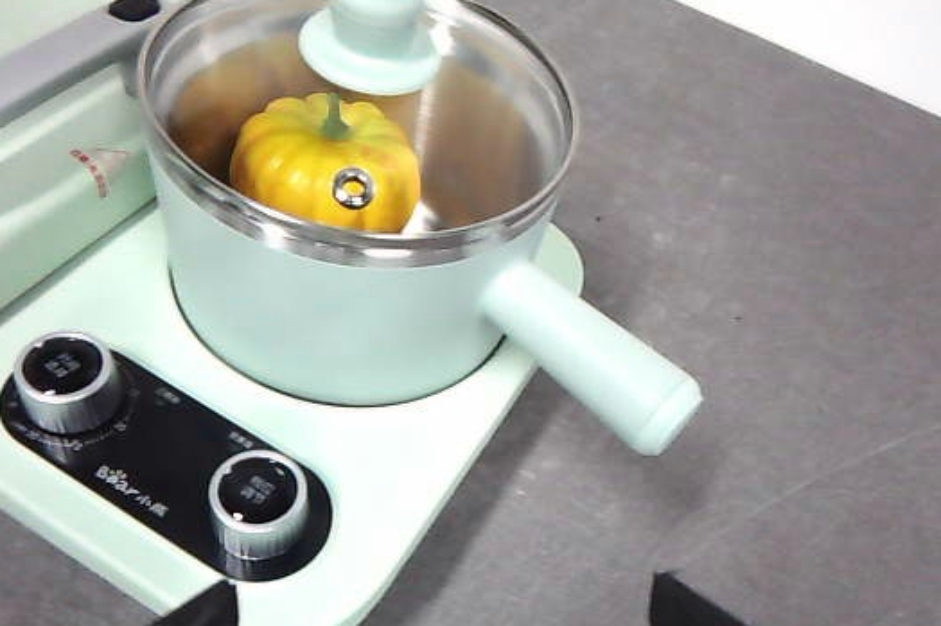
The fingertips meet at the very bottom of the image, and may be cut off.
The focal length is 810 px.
Query: From the jaws, how far left or right is the yellow pumpkin (centimetres)?
Result: 4.8 cm left
Query: What's the camera depth reading for the yellow pumpkin (centimetres)?
Result: about 32.8 cm
Query: Up or down in the image to point at the yellow pumpkin?
Result: up
